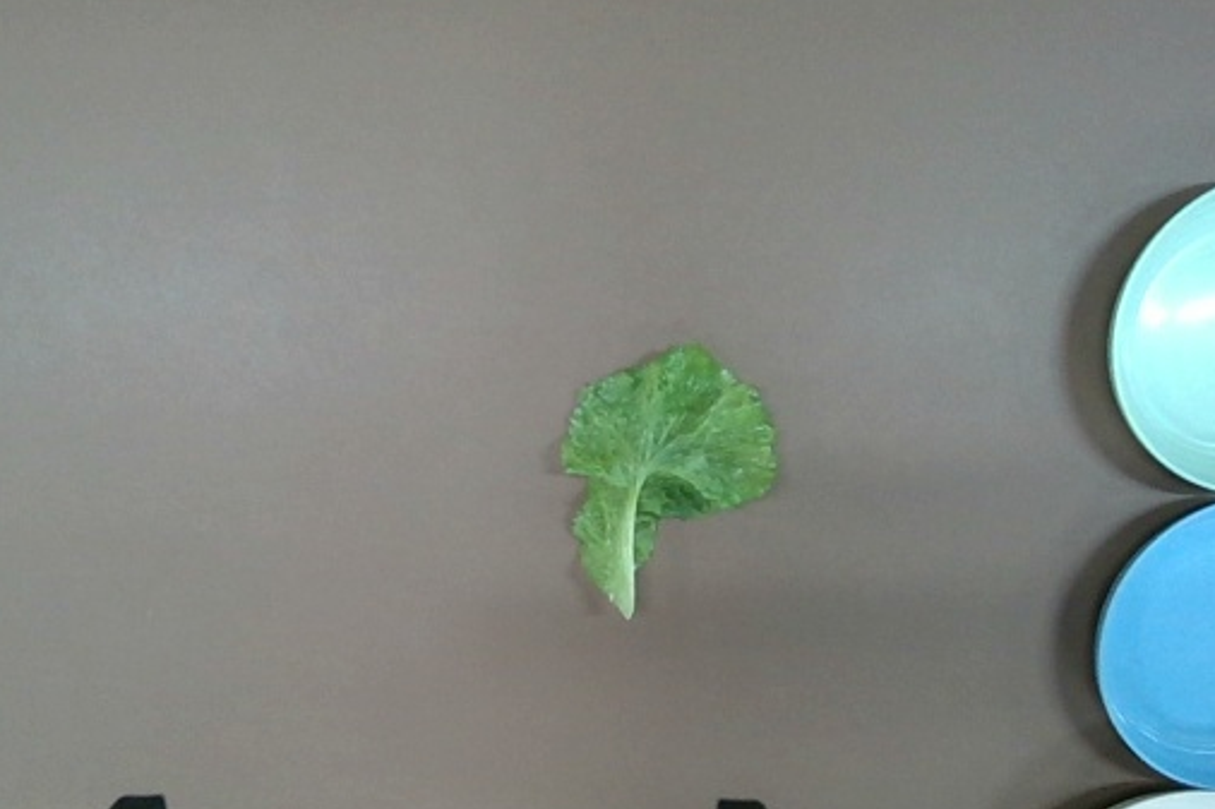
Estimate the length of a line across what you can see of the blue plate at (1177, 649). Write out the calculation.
True size: about 17.6 cm
Edge pixels: (1178, 522), (1178, 781)
Size in pixels = 781 - 522 = 259 px
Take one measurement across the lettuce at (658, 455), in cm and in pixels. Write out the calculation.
True size: about 14.1 cm
Edge pixels: (574, 532), (740, 382)
Size in pixels = sqrt((740 - 574)^2 + (532 - 382)^2) = 224 px
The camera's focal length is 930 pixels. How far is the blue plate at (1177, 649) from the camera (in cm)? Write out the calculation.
Depth = focal length * true size / size in pixels = 930 * 17.6 / 259 = 63.2 cm
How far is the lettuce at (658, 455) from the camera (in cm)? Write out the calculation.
Depth = focal length * true size / size in pixels = 930 * 14.1 / 224 = 58.5 cm
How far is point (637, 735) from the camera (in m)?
0.628
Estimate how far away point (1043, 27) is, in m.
0.568
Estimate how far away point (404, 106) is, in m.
0.570
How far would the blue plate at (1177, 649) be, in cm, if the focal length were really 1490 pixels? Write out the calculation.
Depth = focal length * true size / size in pixels = 1490 * 17.6 / 259 = 101.3 cm
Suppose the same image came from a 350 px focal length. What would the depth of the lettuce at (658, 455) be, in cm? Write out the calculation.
Depth = focal length * true size / size in pixels = 350 * 14.1 / 224 = 22.0 cm
